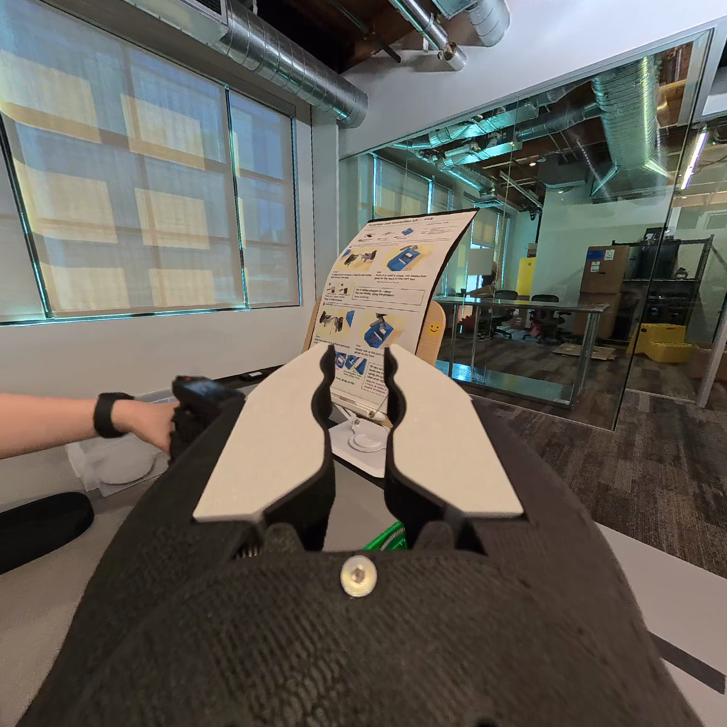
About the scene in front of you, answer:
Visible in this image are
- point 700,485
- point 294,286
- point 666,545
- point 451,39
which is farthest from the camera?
point 294,286

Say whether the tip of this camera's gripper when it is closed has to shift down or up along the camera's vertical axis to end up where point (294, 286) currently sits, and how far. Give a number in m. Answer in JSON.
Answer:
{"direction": "up", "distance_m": 0.948}

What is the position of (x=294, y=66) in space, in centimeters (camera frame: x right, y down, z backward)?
(-55.9, -239.5, -245.6)

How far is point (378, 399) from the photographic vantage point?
55.4 centimetres

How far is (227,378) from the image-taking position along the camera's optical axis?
3.286 m

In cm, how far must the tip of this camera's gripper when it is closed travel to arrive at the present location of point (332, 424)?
68.6

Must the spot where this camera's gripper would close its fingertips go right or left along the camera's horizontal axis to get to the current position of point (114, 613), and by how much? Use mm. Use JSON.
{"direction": "left", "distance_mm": 39}

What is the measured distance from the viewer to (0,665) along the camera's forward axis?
30.1cm

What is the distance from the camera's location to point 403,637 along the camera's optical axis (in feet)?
0.143

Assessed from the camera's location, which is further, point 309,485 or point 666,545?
point 666,545

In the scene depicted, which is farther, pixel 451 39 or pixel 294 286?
pixel 294 286

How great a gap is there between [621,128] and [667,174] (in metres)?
1.850

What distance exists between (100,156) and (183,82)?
0.983 meters

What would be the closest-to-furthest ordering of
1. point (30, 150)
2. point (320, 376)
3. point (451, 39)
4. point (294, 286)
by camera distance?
point (320, 376), point (30, 150), point (451, 39), point (294, 286)

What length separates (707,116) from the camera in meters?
2.437

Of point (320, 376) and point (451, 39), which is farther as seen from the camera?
point (451, 39)

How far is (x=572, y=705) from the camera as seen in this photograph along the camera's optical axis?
3.8 cm

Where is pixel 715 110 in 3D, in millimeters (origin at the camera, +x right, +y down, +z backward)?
(2759, -1982, -2388)

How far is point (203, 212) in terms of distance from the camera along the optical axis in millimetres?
2869

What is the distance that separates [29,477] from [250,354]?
2933mm

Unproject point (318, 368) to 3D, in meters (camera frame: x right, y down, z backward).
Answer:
(-0.016, 0.002, -0.111)

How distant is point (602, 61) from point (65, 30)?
3.516 metres

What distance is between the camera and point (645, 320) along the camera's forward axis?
4902 millimetres

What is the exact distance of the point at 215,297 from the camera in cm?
309.5

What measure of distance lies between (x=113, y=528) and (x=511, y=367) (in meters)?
4.294

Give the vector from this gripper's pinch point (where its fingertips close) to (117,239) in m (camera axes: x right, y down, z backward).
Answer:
(-1.968, -0.985, -2.301)

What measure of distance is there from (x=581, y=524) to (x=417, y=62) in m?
3.736
